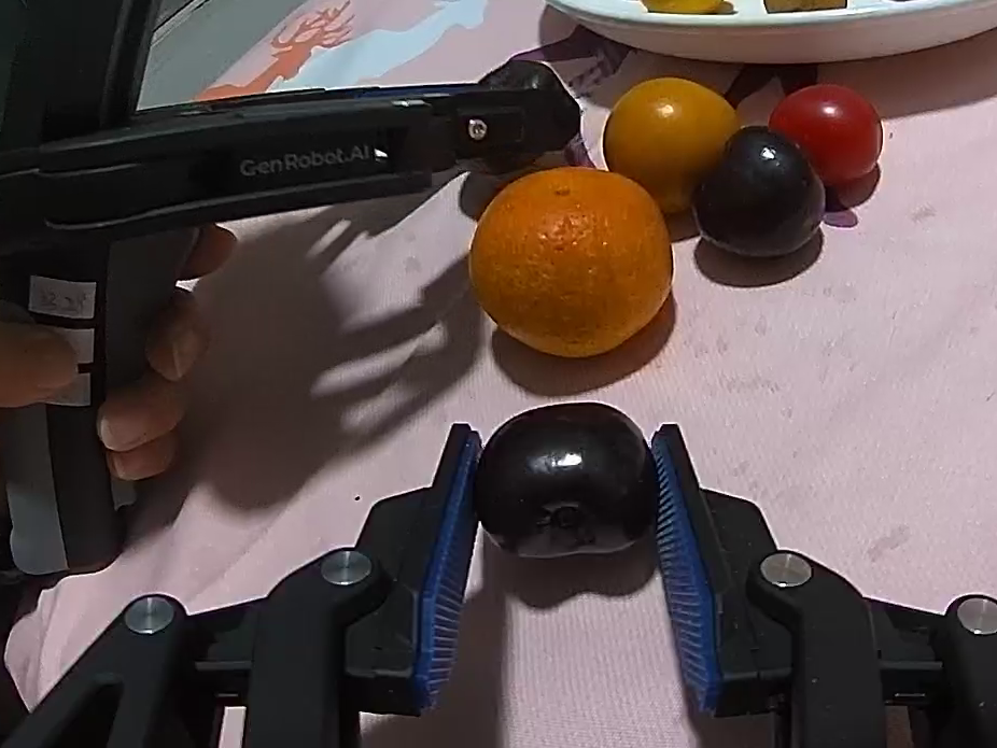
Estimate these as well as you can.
### Scanning upward from the bottom edge of the image, which of the dark plum or the smaller glossy black fruit @ (x=564, y=492) do you hit last?
the dark plum

### If a text caption were centered exactly between the smaller glossy black fruit @ (x=564, y=492) and the dark plum, on which side of the caption would the dark plum be: right or left?
right

### Reading across the image the way English is read, which one comes earlier, the smaller glossy black fruit @ (x=564, y=492) or the dark plum?
the smaller glossy black fruit

### Reading the picture as a north-up map, is the orange-yellow fruit @ (x=670, y=142) further north than the mandarin @ (x=573, y=264)?
yes

### Suppose a depth sensor's output is colored so far things are bright and near things are dark. Which of the red tomato @ (x=826, y=135) or the smaller glossy black fruit @ (x=564, y=492) shows up brighter?
the red tomato

### Starting at the orange-yellow fruit @ (x=670, y=142) in the picture, which horizontal direction leads away from the red tomato @ (x=826, y=135), right or left?
left

